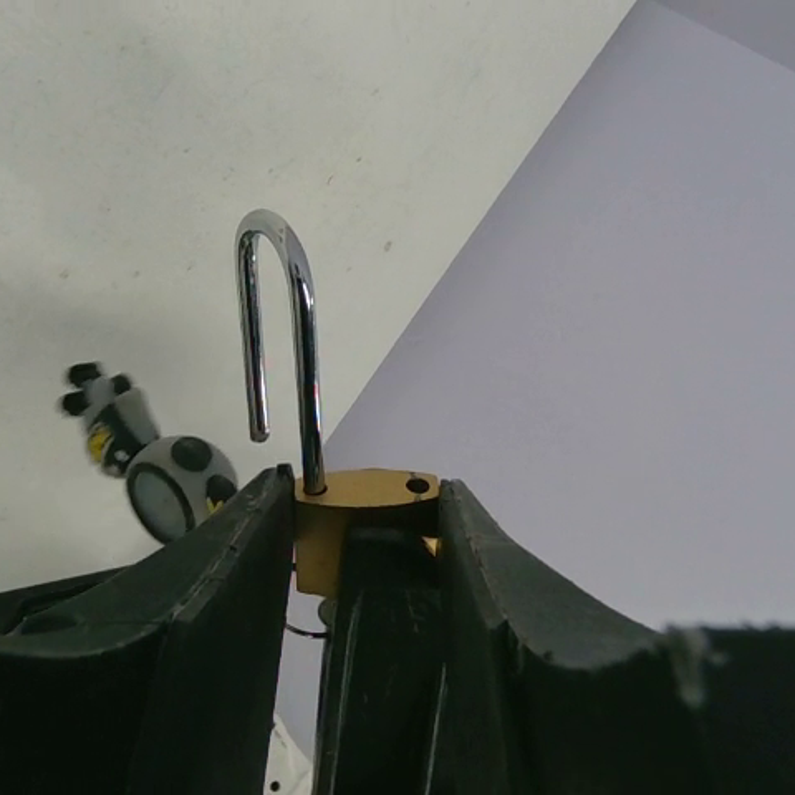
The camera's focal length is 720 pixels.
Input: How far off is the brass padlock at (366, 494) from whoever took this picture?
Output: Roughly 14.8 cm from the viewpoint.
